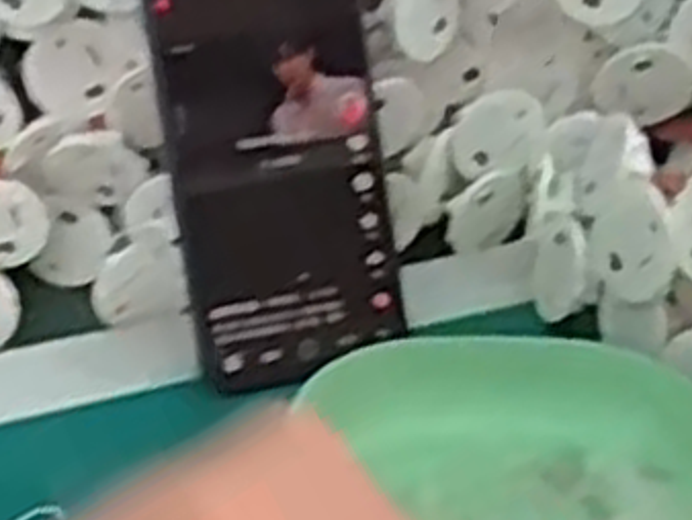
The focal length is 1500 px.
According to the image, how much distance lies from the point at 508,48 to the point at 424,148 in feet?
0.171

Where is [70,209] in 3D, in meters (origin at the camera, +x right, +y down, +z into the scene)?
(-0.108, -0.020, 0.582)

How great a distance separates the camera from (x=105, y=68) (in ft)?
1.822

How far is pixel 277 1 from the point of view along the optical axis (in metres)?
0.512

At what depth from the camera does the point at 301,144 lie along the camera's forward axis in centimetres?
52.1

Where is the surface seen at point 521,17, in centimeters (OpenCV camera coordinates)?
(6.8, -9.4, 59.3)

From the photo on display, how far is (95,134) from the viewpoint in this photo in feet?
1.794

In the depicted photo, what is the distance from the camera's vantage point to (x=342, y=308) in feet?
1.745

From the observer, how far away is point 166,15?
501 mm

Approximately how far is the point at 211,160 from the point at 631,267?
147 millimetres

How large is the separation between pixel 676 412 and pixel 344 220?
5.09 inches

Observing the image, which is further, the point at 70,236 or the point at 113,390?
the point at 70,236

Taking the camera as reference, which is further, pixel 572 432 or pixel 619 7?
pixel 619 7

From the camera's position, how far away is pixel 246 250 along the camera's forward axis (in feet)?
1.705

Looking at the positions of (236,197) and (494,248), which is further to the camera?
(494,248)

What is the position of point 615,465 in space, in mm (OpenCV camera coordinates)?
(86, 66, 490)

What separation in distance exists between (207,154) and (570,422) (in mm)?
150

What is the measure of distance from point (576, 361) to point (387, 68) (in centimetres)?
13.3

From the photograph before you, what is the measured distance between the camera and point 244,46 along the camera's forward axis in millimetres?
510

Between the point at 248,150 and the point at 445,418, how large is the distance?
11.4 centimetres

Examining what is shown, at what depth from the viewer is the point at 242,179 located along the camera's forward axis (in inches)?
20.34
